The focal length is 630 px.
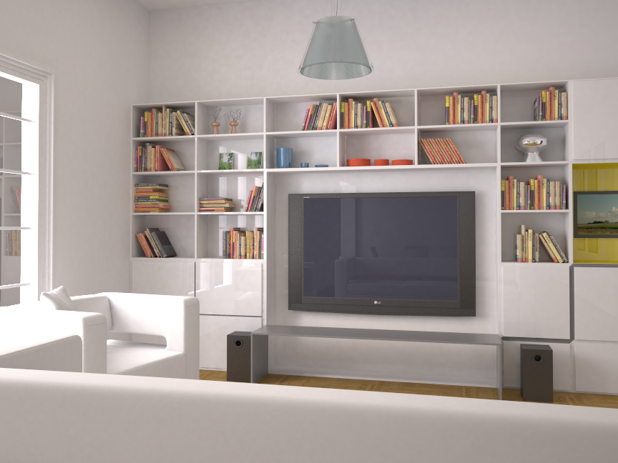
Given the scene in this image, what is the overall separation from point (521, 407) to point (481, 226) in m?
4.07

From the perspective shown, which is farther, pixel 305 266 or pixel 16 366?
pixel 305 266

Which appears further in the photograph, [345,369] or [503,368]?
[345,369]

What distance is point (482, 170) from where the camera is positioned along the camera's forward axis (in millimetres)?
5509

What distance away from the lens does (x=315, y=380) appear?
214 inches

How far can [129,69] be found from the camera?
594 centimetres

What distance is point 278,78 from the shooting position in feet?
19.8

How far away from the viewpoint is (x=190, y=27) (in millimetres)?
6236

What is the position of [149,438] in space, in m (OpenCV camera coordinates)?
(-0.44, 0.57, 1.75)

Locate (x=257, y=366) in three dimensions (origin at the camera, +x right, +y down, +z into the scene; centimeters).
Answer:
(-44, 114, 537)

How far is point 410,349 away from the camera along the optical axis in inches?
223

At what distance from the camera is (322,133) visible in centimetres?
562

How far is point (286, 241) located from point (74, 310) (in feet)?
8.10

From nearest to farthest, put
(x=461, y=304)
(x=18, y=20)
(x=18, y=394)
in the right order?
(x=18, y=394), (x=18, y=20), (x=461, y=304)

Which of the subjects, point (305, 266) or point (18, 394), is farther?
point (305, 266)

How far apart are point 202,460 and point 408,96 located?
4.46 m

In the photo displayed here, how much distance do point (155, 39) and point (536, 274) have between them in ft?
13.9

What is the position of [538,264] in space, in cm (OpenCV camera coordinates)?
(184, 27, 514)

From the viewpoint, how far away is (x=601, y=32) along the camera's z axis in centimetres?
536

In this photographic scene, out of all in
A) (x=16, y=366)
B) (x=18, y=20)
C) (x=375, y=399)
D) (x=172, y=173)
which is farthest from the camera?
(x=172, y=173)

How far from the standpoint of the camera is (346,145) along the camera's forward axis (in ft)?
19.0

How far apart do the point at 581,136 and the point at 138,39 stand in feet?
13.5

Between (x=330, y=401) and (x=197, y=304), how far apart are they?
2.71m
